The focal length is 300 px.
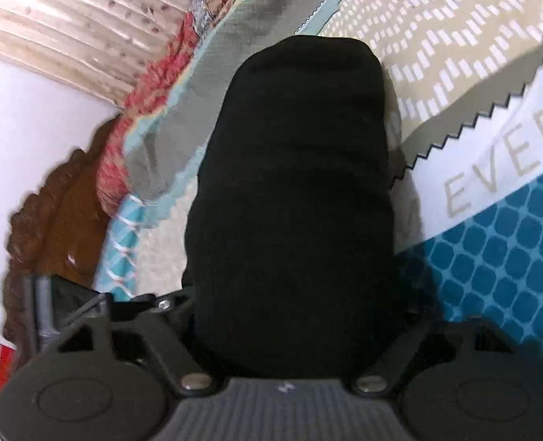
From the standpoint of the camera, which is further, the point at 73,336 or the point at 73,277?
the point at 73,277

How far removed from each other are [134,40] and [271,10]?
100.3 cm

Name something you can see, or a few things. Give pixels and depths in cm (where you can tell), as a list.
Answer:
- bedspread (529, 137): 8.1 cm
- carved wooden headboard (59, 217)

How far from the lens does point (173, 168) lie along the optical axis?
67.0cm

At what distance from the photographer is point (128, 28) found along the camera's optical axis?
1.022 m

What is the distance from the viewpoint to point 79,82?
124.6 cm

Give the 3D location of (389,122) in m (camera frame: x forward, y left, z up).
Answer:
(0.154, -0.067, 0.057)

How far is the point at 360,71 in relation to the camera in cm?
13.9

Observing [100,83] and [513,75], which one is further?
[100,83]

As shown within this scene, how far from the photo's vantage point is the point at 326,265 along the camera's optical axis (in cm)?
9.2

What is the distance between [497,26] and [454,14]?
3.8 cm

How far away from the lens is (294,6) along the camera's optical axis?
384mm

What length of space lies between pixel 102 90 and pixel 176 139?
1.074 m

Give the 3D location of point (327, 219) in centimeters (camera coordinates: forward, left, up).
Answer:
(9.9, -1.9, 0.0)

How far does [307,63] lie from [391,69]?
6.9 centimetres

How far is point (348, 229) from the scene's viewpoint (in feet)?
0.322

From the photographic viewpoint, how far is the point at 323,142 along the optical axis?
11.3 centimetres
